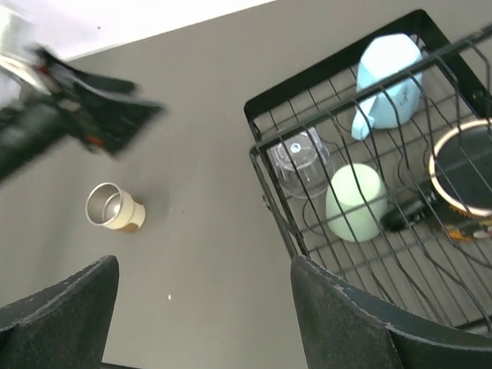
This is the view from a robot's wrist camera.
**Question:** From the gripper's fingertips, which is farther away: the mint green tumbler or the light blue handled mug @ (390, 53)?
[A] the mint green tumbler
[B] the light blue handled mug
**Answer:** [B] the light blue handled mug

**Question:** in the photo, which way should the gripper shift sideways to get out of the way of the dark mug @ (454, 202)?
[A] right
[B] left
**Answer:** [B] left

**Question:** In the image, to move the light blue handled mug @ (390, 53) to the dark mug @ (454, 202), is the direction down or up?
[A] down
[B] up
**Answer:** [A] down

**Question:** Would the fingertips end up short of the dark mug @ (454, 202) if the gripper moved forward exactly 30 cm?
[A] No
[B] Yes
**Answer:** [A] No

